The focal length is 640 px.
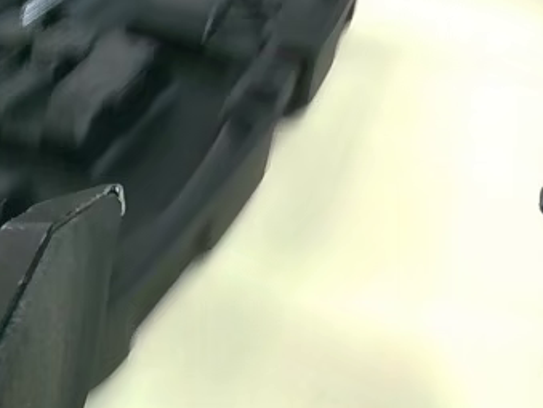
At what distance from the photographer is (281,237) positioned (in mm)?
172

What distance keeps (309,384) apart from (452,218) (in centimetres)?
6.9

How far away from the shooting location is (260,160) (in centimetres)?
18.0

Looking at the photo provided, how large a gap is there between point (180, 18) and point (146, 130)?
0.183 feet

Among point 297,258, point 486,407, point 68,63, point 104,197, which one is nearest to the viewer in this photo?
point 104,197

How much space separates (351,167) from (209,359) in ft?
0.260

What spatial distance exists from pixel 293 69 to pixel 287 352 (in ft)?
0.307

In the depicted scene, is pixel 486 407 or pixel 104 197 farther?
pixel 486 407

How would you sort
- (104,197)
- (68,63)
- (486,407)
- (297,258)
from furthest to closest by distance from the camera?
(68,63)
(297,258)
(486,407)
(104,197)

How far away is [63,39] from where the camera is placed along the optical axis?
204 mm

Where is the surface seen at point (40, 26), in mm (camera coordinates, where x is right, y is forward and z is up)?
(-78, 211, 60)

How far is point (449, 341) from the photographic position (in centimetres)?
14.9

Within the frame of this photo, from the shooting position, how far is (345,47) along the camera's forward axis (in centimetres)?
24.7

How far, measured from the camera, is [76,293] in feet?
0.271

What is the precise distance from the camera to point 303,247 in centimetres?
17.0

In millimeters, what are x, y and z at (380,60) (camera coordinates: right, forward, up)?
(42, 241, 56)

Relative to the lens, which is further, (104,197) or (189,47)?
(189,47)

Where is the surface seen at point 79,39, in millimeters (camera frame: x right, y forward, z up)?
(-63, 204, 54)

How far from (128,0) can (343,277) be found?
136mm

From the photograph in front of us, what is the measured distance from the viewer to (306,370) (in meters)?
0.142

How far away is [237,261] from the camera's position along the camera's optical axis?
16.5cm

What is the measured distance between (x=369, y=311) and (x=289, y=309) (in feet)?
0.064

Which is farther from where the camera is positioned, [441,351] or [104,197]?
[441,351]
